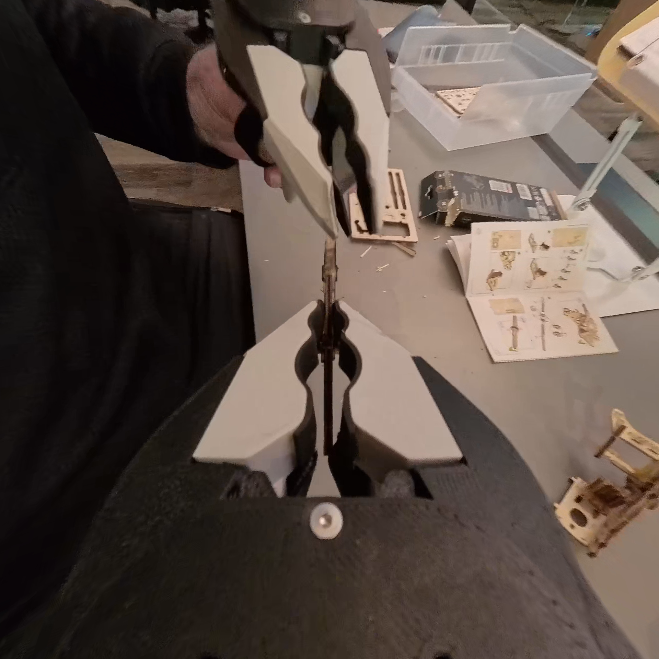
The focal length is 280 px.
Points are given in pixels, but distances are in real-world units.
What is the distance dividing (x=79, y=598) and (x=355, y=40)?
9.45 inches

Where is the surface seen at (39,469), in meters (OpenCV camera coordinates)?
(-0.149, 0.072, 0.142)

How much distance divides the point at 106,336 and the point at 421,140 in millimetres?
576

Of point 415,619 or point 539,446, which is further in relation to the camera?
point 539,446

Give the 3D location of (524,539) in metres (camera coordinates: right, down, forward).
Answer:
(0.036, 0.038, 0.051)

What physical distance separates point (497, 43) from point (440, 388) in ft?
2.73

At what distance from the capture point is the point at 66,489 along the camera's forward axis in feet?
0.53

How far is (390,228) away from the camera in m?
0.39

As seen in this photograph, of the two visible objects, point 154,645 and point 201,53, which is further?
point 201,53

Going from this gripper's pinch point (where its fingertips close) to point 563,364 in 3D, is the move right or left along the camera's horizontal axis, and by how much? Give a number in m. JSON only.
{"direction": "right", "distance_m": 0.266}

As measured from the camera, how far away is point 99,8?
8.45 inches

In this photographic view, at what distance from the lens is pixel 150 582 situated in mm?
42

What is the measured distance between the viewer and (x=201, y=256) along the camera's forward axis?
0.33 meters

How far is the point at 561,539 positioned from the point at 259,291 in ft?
1.01

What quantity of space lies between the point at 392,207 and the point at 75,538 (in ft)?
1.51

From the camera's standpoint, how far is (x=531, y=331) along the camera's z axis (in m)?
0.33

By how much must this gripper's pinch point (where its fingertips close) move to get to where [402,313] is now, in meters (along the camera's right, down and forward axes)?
(0.085, -0.004, 0.173)

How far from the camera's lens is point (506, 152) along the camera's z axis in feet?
1.71

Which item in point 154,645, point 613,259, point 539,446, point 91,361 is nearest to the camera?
point 154,645

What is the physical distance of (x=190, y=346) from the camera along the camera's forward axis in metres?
0.28

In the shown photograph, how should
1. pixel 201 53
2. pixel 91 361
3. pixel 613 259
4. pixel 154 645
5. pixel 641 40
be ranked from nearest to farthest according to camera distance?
pixel 154 645
pixel 91 361
pixel 201 53
pixel 641 40
pixel 613 259

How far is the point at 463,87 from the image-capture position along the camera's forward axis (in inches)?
24.43

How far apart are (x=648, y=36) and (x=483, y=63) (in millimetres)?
382

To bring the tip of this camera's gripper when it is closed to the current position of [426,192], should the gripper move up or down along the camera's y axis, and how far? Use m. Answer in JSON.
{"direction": "up", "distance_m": 0.194}

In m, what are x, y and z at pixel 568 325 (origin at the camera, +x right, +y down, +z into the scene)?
(0.293, -0.005, 0.338)

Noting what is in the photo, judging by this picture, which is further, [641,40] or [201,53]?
[641,40]

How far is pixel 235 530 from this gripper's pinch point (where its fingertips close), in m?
0.12
